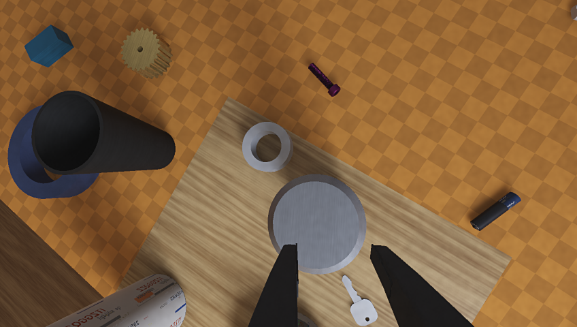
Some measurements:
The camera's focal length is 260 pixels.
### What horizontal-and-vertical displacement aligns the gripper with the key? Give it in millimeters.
51 right, then 144 down

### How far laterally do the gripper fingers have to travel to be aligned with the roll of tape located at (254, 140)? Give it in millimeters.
55 left

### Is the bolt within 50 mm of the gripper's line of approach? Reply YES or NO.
NO

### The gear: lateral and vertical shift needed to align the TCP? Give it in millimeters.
178 left, then 93 up

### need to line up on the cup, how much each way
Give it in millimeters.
210 left, then 15 up

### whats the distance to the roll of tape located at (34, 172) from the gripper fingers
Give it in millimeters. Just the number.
394

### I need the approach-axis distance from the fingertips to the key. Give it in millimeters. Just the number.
119

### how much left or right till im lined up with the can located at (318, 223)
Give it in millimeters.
2 left

